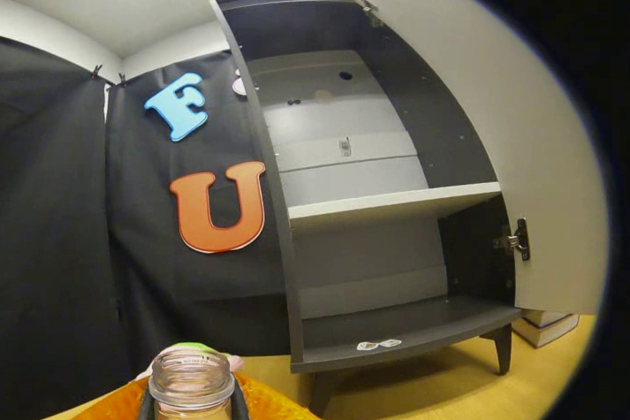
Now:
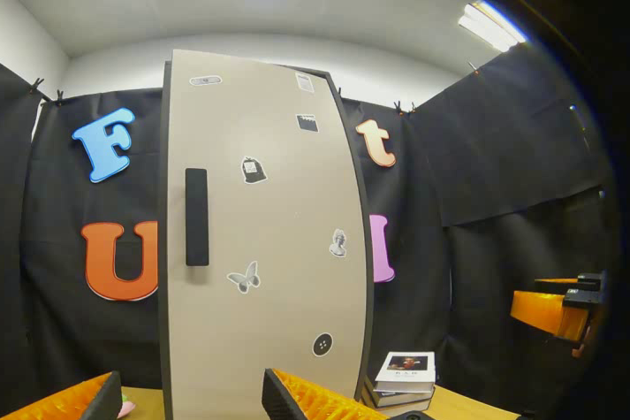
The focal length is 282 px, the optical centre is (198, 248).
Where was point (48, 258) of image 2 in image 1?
[137, 220]
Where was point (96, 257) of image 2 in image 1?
[189, 210]
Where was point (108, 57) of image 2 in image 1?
[159, 49]
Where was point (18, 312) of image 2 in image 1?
[107, 280]
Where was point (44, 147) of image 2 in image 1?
[119, 121]
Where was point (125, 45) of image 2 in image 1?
[171, 36]
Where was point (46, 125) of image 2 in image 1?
[116, 104]
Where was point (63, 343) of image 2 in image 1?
[157, 310]
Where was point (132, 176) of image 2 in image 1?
[214, 127]
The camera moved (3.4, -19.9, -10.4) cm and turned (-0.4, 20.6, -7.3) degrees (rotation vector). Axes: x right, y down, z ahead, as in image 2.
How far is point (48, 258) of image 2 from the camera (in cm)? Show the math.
Same point in image 1: (137, 220)
Lens distortion: too large to triangulate
Depth: about 90.2 cm
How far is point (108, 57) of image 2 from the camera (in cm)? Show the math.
Same point in image 1: (159, 49)
Lens distortion: too large to triangulate
Depth: about 158.9 cm
